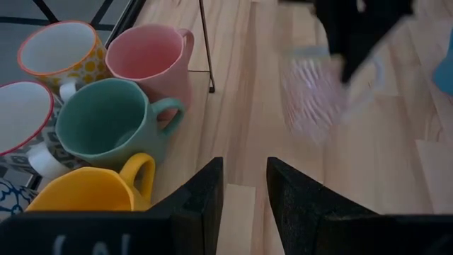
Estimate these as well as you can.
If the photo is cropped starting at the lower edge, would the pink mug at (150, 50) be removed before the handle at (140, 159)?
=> no
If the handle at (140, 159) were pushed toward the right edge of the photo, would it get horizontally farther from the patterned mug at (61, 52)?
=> yes
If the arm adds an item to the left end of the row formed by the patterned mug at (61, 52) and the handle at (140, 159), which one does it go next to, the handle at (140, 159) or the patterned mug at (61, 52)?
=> the patterned mug
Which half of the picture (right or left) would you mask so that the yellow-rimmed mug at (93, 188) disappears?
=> left
